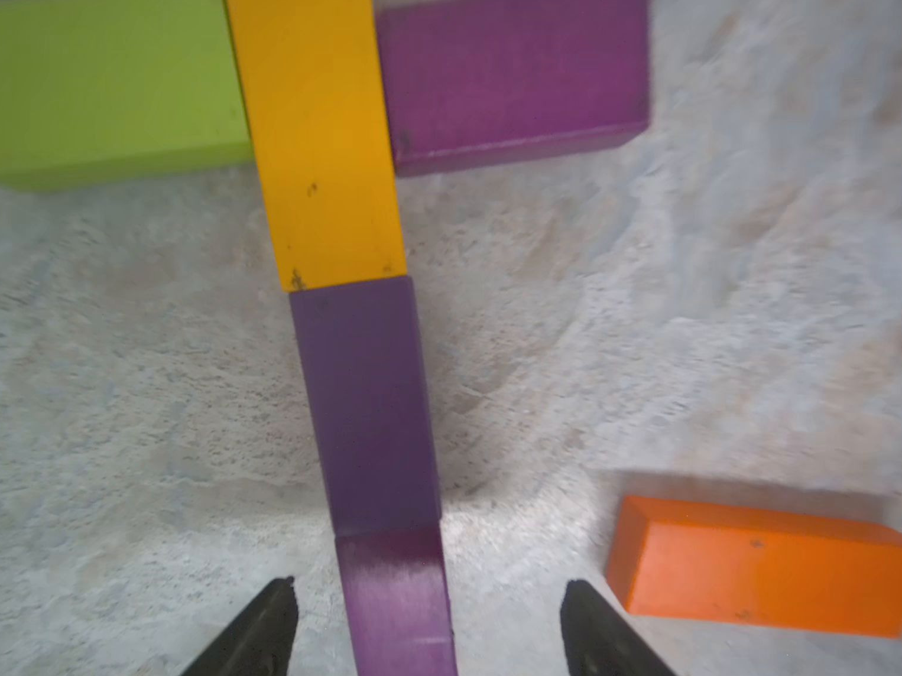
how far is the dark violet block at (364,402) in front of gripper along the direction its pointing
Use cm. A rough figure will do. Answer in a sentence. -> In the gripper's forward direction, the gap from the tips to the dark violet block at (364,402) measures 2 centimetres.
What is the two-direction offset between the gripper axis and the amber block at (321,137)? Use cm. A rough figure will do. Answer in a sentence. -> The in-plane displacement from the gripper axis to the amber block at (321,137) amounts to 2 centimetres left and 9 centimetres up.
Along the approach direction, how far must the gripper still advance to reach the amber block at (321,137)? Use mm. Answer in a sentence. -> In the pointing direction, the distance still to close between the jaws and the amber block at (321,137) is 34 millimetres.
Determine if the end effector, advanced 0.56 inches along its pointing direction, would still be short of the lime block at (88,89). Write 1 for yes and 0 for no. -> 1
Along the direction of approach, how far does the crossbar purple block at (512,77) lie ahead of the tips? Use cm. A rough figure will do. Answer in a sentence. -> The axial distance from the jaws to the crossbar purple block at (512,77) is 4 centimetres.
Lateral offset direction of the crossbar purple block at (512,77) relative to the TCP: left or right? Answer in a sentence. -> Relative to my fingers, the crossbar purple block at (512,77) is on my right.
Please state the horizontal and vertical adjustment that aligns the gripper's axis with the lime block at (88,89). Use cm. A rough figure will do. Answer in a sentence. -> The in-plane displacement from the gripper axis to the lime block at (88,89) amounts to 7 centimetres left and 10 centimetres up.
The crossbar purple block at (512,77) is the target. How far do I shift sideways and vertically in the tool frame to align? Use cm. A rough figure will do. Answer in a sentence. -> Aligning the claw with the crossbar purple block at (512,77) in the gripper frame takes 2 centimetres right and 10 centimetres up.
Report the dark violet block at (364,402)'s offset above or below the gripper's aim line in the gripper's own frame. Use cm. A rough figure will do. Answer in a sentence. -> The gripper's vertical error to the dark violet block at (364,402), expressed in its own frame, is 4 centimetres up.
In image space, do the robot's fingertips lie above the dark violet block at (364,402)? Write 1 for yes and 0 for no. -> 0.
